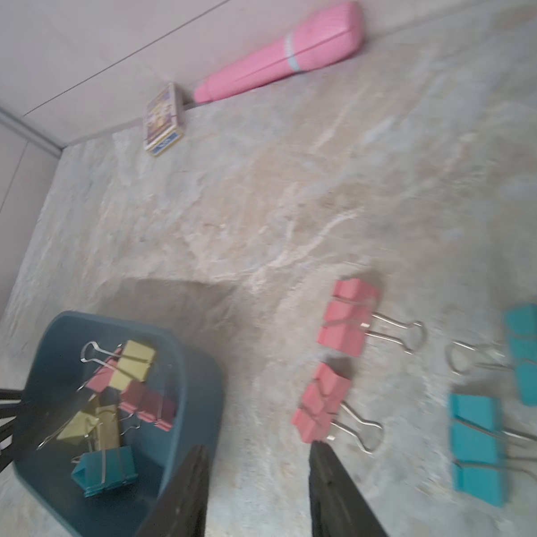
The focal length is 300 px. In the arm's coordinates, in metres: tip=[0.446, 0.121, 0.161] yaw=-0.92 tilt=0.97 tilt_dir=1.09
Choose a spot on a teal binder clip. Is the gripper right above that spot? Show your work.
Teal binder clip: at (105, 470)
Going straight down, the gripper lands at: (368, 434)
Offset right in the picture ≈ -0.236 m
Offset up in the picture ≈ -0.036 m
Picture right, in the arm's axes = (cos(yaw), sin(yaw)) = (cos(-0.92), sin(-0.92)) = (0.606, -0.796)
Picture up, in the arm's axes = (-sin(yaw), cos(yaw)) = (0.796, 0.606)
Move = offset right × picture right + offset up × picture up = -0.236 × (0.606, -0.796) + (-0.036) × (0.796, 0.606) = (-0.172, 0.166) m
Target = tip + move = (0.446, 0.121) + (-0.172, 0.166) = (0.274, 0.287) m
Distance to move = √((-0.172)² + 0.166²) = 0.239 m
Lined up (within 0.02 m)? 0.239 ≥ 0.02, so no
